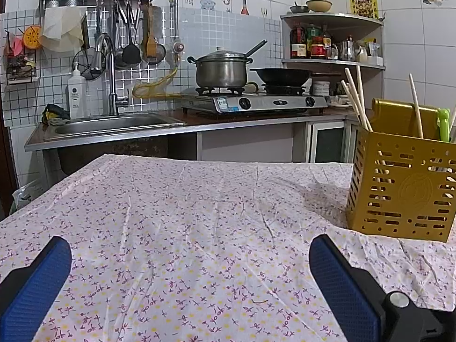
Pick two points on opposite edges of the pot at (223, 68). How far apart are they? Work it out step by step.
Real size ≈ 17.2 cm
Edge pixels: (226, 50), (234, 87)
Apparent size = √((234 - 226)² + (87 - 50)²) = 38 px
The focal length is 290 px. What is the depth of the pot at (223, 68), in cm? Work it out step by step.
Distance = focal length · real size / apparent size = 290 · 17.2 / 38 = 131.3 cm
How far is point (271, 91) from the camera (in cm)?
147.9
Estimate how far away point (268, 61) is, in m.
1.831
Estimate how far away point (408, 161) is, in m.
0.263
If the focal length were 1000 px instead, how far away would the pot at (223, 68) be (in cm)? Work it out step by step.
Distance = focal length · real size / apparent size = 1000 · 17.2 / 38 = 452.6 cm
